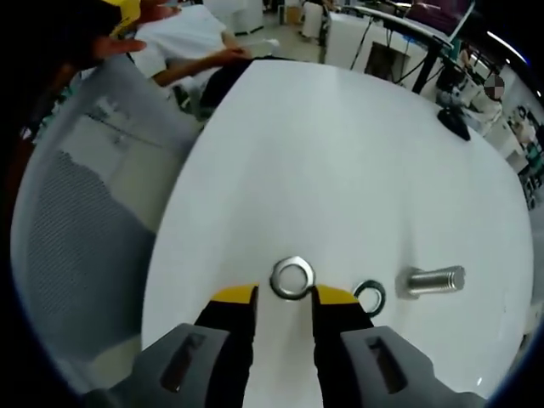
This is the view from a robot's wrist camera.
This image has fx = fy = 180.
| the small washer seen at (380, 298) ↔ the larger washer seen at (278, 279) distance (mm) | 91 |
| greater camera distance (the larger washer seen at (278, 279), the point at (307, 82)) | point at (307, 82) |
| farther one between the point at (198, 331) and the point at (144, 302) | point at (144, 302) |
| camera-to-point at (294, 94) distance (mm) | 226 |
